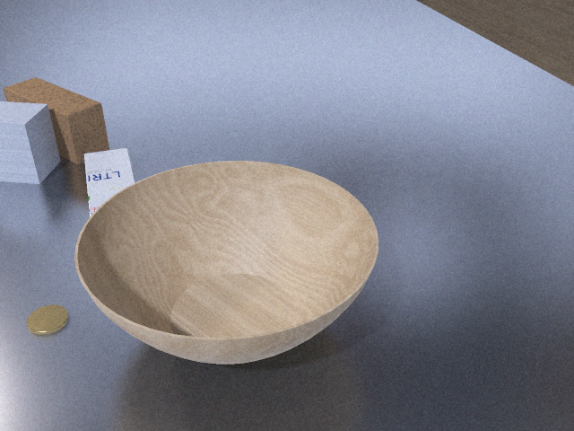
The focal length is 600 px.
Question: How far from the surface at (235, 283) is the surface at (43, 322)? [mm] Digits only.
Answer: 103

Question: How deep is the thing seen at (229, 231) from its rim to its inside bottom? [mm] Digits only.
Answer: 52

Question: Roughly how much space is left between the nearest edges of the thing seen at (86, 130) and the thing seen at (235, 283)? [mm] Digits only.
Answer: 145

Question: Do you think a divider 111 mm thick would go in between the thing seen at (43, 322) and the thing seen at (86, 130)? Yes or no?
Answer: yes

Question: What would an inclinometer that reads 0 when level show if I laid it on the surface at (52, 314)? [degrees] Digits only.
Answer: 0

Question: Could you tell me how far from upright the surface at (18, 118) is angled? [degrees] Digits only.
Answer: 90

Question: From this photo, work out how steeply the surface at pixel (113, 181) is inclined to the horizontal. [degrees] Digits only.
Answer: 0

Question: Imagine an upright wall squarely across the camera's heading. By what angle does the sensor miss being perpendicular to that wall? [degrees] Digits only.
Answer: 56

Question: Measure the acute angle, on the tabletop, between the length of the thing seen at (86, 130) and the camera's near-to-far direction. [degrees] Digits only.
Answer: 53

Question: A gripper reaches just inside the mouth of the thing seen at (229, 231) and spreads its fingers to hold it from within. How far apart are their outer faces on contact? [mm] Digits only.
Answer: 139

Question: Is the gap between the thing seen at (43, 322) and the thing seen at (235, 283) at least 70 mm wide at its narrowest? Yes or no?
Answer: no

